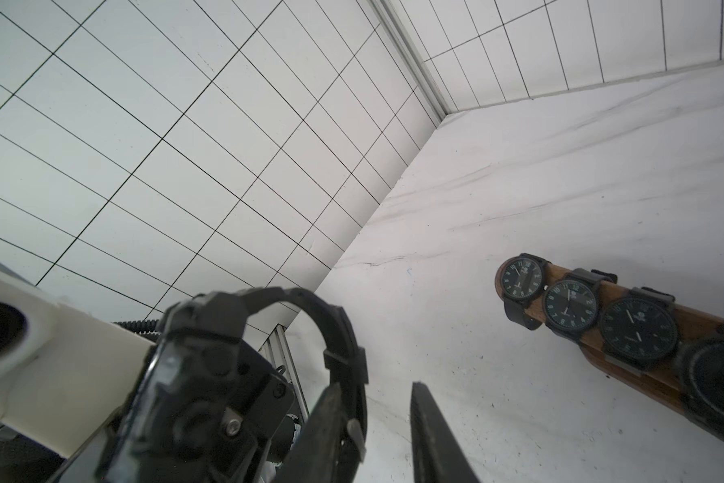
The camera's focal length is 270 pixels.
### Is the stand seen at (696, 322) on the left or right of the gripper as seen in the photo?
right

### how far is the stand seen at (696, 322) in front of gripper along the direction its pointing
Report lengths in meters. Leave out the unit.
0.076

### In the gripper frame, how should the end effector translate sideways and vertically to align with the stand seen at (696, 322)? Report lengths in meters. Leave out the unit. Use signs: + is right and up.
0.208, -0.035

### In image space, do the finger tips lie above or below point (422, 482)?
above

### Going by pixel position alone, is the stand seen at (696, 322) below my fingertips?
no

